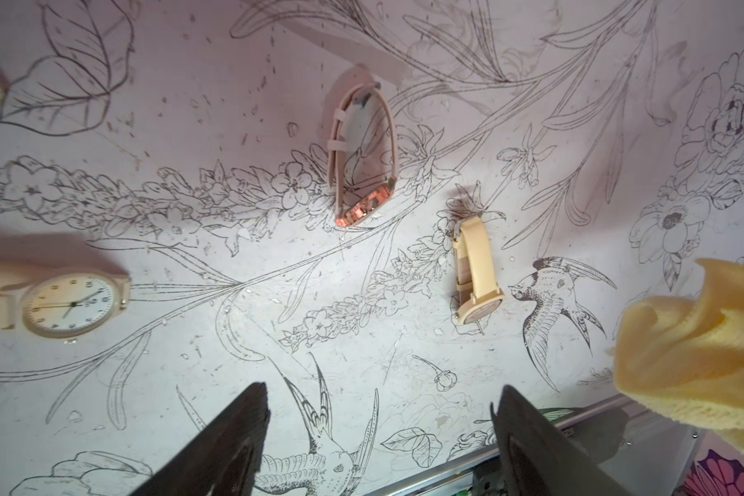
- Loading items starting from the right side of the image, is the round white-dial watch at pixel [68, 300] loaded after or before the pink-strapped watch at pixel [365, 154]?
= after
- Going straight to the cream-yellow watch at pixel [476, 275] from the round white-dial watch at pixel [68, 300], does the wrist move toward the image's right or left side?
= right
